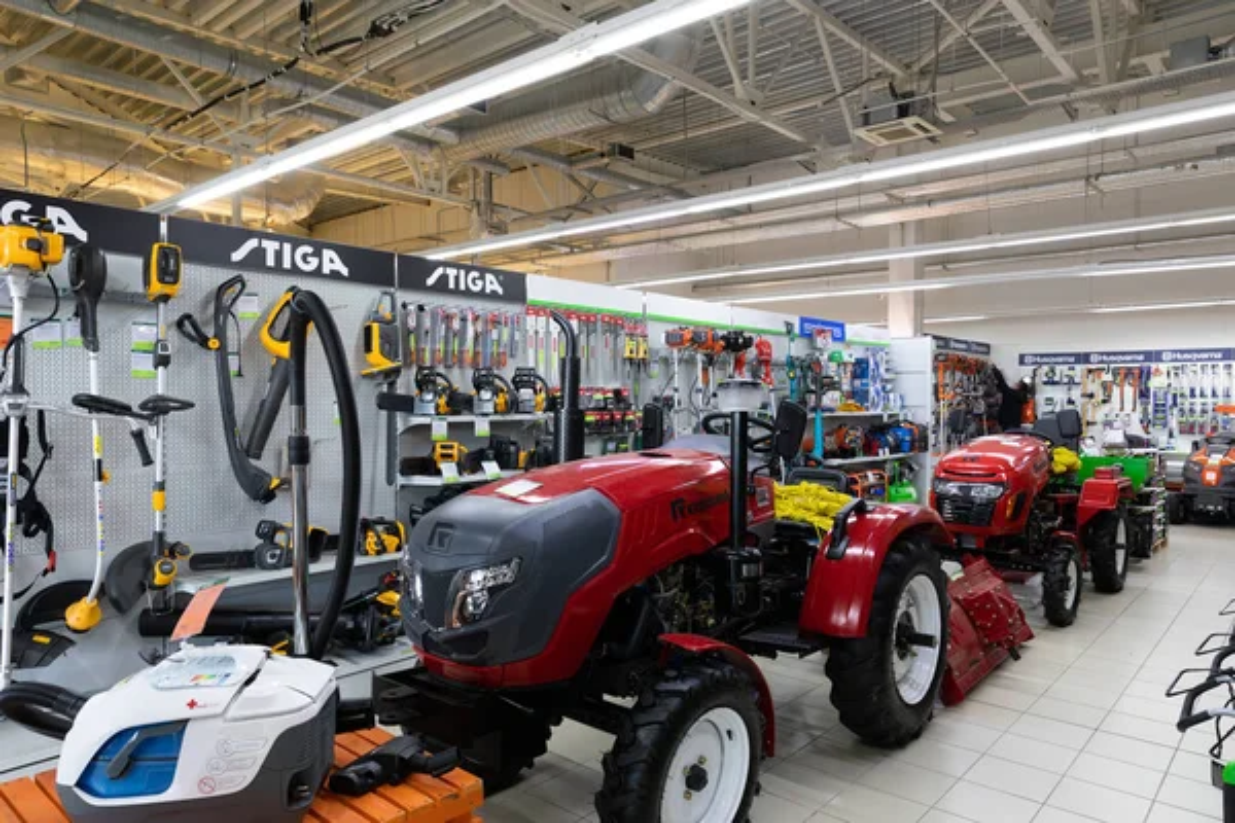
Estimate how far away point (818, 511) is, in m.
3.516
